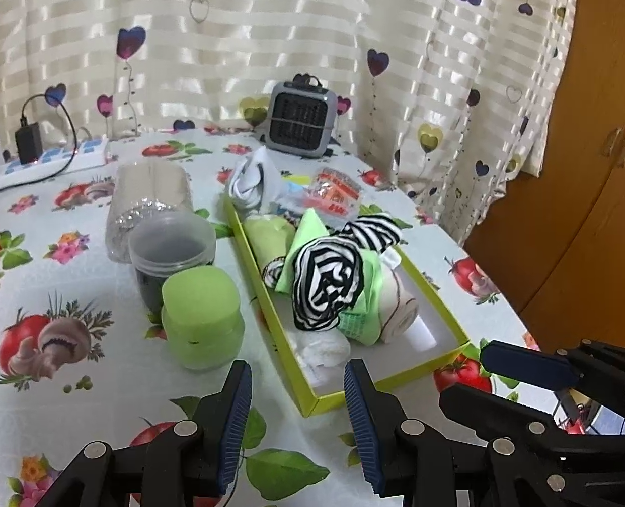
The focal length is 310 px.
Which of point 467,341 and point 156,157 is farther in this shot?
point 156,157

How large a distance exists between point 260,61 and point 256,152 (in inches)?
15.96

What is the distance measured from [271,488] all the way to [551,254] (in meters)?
1.014

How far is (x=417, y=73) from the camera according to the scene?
54.3 cm

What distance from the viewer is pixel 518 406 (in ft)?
0.298

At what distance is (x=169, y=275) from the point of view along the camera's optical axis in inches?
7.78

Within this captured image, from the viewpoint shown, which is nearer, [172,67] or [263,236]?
[263,236]

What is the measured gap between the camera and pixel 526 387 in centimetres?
24.5

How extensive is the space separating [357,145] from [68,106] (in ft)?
2.175

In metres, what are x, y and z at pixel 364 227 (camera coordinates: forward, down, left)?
(0.272, -0.024, -0.046)

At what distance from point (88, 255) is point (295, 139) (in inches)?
15.57

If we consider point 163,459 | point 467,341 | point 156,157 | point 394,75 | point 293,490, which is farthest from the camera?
point 394,75

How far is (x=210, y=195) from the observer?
0.385 metres

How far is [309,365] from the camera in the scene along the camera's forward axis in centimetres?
21.1

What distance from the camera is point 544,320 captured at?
79.6 cm

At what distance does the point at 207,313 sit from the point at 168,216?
107 mm

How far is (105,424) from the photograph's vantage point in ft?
0.487

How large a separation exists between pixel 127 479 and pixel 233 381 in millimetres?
51

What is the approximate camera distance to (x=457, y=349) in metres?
0.224

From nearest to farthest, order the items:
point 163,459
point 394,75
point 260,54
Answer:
point 163,459, point 260,54, point 394,75

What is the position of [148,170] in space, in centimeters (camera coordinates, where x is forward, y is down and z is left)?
(27.9, -9.0, 16.6)

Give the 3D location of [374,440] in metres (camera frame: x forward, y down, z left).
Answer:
(0.071, 0.050, -0.017)

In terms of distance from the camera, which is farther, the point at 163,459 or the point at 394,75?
the point at 394,75
